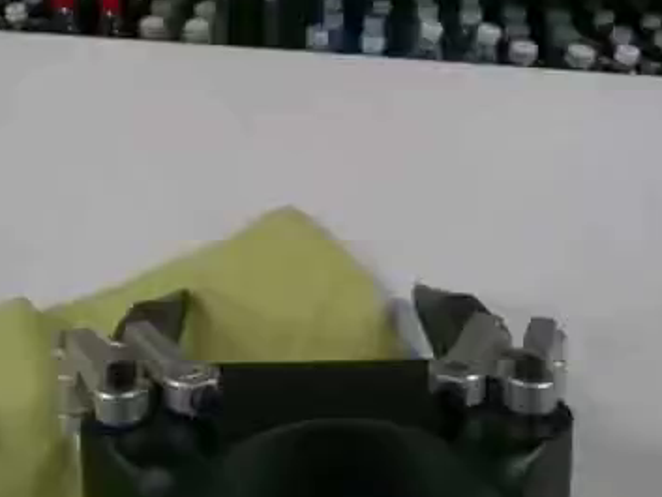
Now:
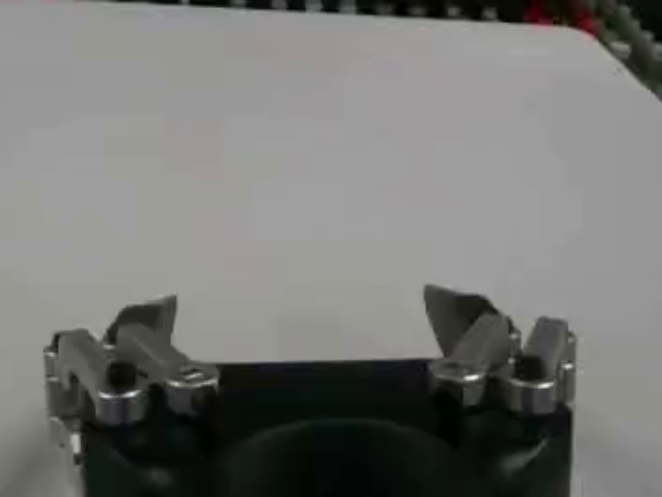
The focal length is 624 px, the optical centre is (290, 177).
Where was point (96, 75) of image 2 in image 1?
[151, 205]
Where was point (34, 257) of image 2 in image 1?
out of view
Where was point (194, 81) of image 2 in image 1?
[325, 222]
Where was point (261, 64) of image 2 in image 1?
[437, 178]
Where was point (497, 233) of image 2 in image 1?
out of view
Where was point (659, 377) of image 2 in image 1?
out of view
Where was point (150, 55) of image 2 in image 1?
[244, 155]
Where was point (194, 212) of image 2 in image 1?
out of view
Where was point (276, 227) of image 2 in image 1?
out of view
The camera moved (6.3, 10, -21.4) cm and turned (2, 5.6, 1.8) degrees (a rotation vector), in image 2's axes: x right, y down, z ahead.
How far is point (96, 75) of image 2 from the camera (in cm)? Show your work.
Match in image 1: (151, 205)
Lens distortion: small
With the camera's turn undone = (151, 205) rotated by (-2, -5.6, -1.8) degrees = (86, 233)
Disparity in y = 233 - 75 = 158 px
Pixels from centre = 233 - 177 = 56 px
Depth = (focal length × move down - pixels from centre × move ahead) / disparity = (624 × 10 - 56 × (-21.4)) / 158 = (6240 - (-1198.4)) / 158 = 7438.4 / 158 = 47.1 cm
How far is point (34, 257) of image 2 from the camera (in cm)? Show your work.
Match in image 1: out of view, so can't triangulate
Depth ≈ 30.5 cm
